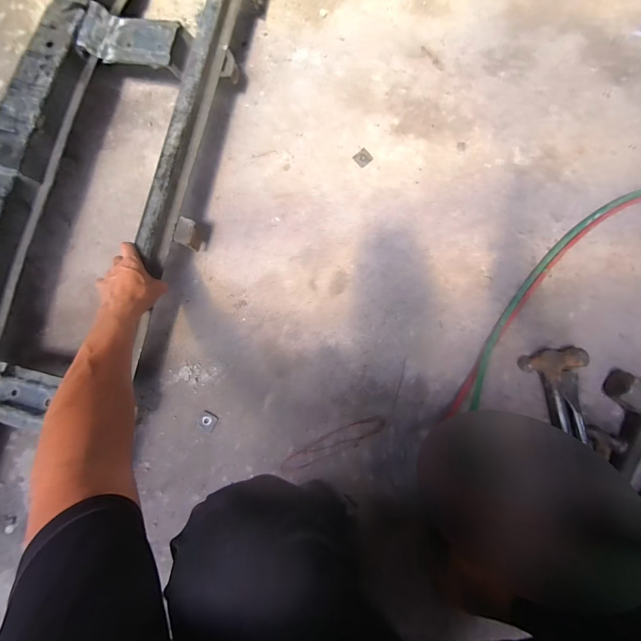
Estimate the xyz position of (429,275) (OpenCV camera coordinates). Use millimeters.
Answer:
(228, -94, 649)

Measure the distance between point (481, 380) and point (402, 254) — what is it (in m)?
0.293

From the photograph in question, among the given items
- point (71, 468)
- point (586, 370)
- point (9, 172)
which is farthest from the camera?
point (586, 370)

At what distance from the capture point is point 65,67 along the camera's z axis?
1.879 feet

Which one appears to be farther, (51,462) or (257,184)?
(257,184)

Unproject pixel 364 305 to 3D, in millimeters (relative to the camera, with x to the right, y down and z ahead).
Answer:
(92, -32, 639)

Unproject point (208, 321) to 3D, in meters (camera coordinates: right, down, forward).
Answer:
(-0.227, 0.003, 0.625)

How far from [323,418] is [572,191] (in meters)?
0.715

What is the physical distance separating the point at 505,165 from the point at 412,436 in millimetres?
611

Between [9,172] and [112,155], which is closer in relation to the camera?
[9,172]

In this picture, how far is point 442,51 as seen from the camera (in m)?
0.713

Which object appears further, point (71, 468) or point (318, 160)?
point (318, 160)

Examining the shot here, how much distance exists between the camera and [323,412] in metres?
0.613

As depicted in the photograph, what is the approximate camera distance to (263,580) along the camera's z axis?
21.7 cm

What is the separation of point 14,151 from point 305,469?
2.549 ft

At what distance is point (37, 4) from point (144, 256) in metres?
0.701

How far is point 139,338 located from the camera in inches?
20.91

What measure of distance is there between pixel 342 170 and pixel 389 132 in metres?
0.139

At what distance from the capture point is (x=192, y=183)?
0.648 metres

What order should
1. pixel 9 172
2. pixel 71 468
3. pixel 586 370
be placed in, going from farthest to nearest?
pixel 586 370
pixel 9 172
pixel 71 468

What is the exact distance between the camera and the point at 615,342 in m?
0.651

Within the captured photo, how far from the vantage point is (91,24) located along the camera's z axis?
59.0cm

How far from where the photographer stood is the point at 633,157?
67.6 centimetres
